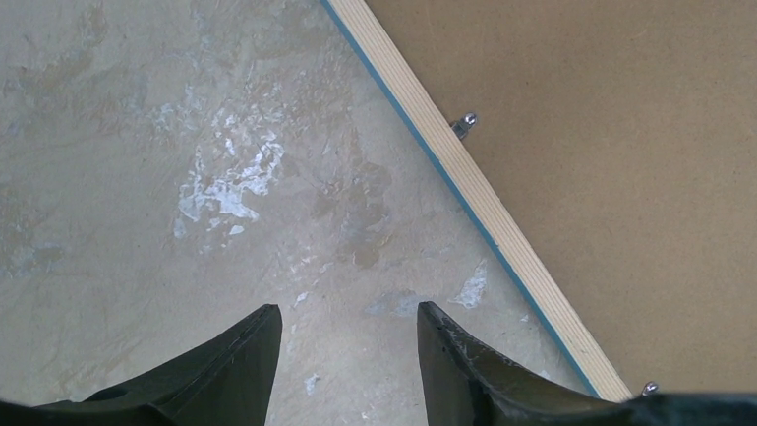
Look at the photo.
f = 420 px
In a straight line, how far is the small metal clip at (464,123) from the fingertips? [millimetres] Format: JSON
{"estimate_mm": 130}
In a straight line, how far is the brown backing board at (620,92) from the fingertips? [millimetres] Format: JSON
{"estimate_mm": 186}
